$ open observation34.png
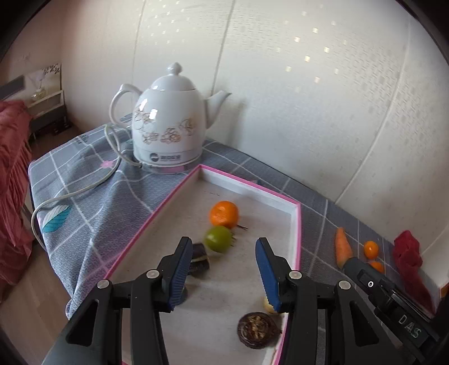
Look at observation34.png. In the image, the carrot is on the right.
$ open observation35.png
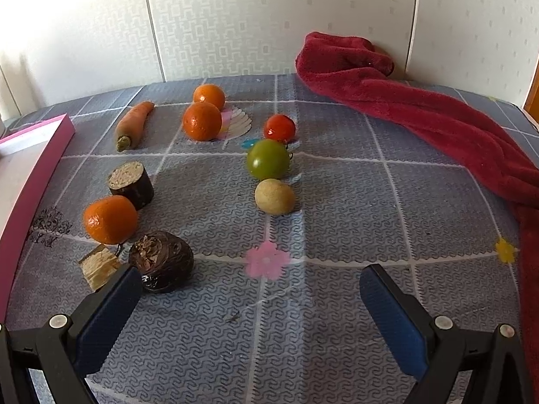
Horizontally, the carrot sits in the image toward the left.
